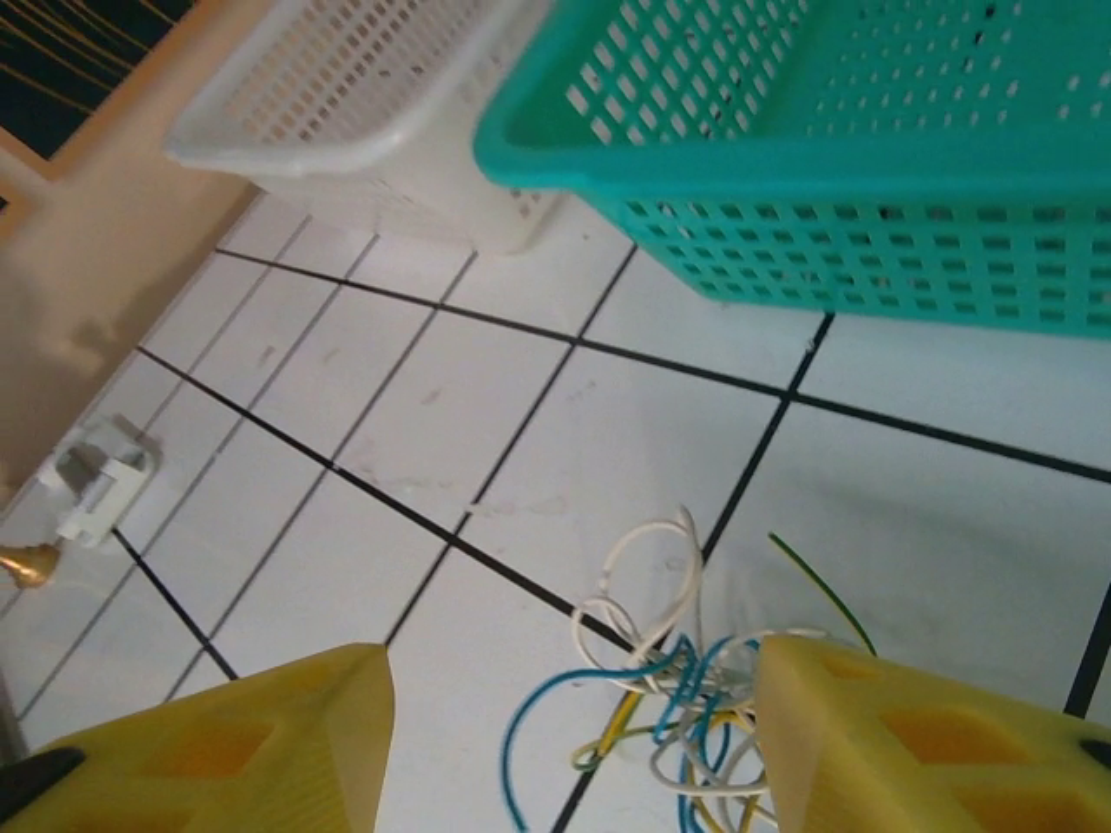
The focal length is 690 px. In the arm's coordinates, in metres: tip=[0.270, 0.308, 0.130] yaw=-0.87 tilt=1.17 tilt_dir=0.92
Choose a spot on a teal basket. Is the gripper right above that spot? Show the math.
Teal basket: pixel (886, 157)
Spot straight below the gripper: (754, 783)
Gap right in the picture: about 0.066 m
Gap up in the picture: about 0.091 m
Picture right, in the arm's axes = (cos(yaw), sin(yaw)) = (cos(-0.87), sin(-0.87)) = (0.645, -0.764)
Picture up, in the arm's axes = (-sin(yaw), cos(yaw)) = (0.764, 0.645)
Move = gap right * picture right + gap up * picture up = 0.066 * (0.645, -0.764) + 0.091 * (0.764, 0.645) = (0.112, 0.008) m
Goal = tip + move = (0.270, 0.308) + (0.112, 0.008) = (0.382, 0.316) m
Length of the move = sqrt(0.112^2 + 0.008^2) = 0.112 m
Lined up (within 0.02 m)? 0.112 >= 0.02, so no
